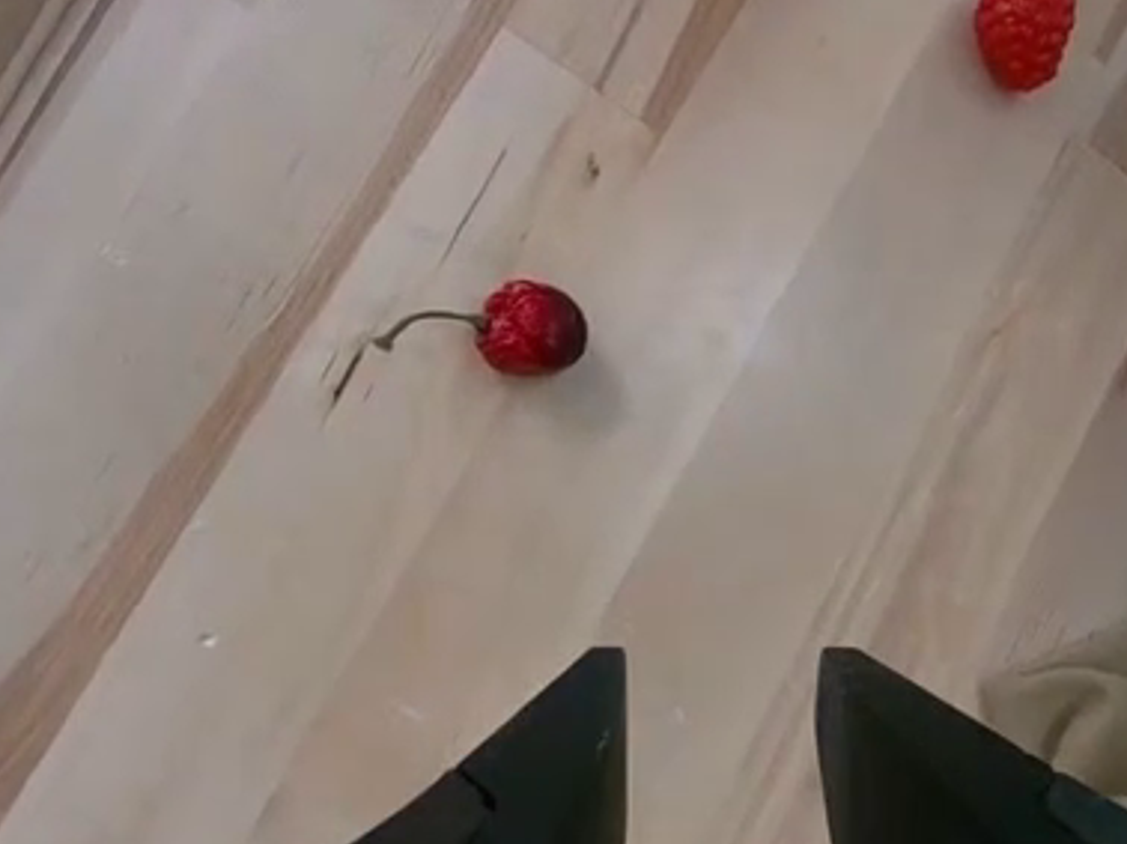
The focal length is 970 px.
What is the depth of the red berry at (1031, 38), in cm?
22.6
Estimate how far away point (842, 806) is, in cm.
9.5
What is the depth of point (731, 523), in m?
0.23
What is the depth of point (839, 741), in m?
0.10
